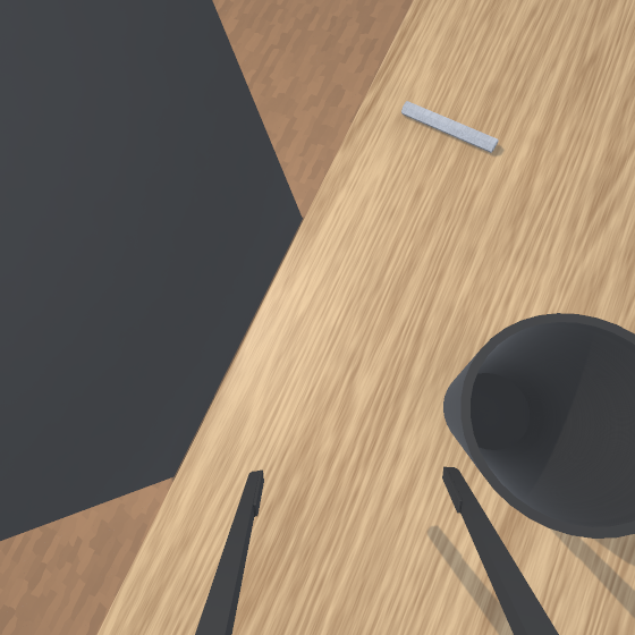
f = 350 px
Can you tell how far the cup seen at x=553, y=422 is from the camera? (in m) 0.167
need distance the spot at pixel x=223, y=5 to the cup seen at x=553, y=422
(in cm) 192.4
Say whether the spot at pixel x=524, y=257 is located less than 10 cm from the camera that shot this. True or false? false
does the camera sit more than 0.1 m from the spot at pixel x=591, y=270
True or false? true
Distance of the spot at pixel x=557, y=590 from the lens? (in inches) 6.8
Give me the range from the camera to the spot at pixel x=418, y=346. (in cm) 21.1
